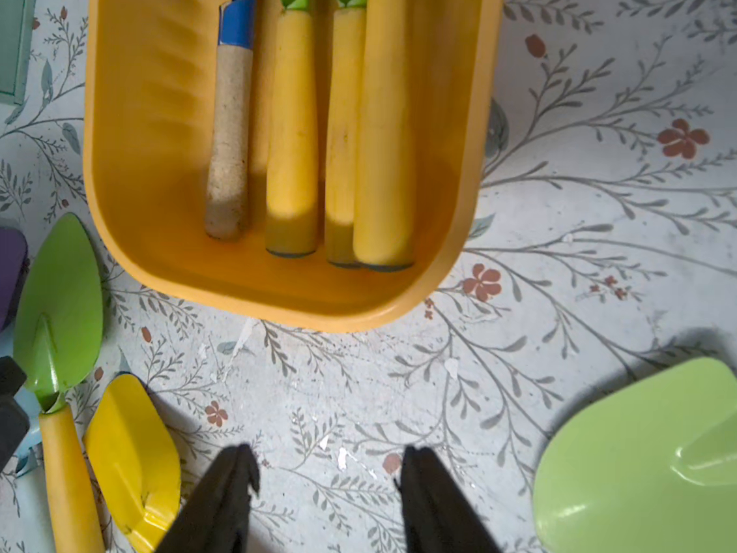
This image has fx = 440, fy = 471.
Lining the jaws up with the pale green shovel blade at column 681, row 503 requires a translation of 14 cm right and 8 cm down.
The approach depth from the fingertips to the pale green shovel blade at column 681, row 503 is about 5 cm.
